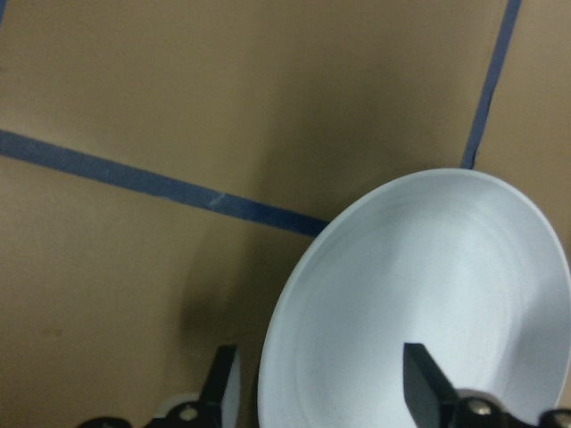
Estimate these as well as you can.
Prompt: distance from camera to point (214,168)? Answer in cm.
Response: about 18.1 centimetres

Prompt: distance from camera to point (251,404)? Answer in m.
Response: about 0.194 metres

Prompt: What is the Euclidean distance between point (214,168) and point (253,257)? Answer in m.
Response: about 0.044 metres

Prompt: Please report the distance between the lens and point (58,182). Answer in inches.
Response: about 6.3 inches

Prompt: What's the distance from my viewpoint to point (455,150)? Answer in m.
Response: about 0.231 metres

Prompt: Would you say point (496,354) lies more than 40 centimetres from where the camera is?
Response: no

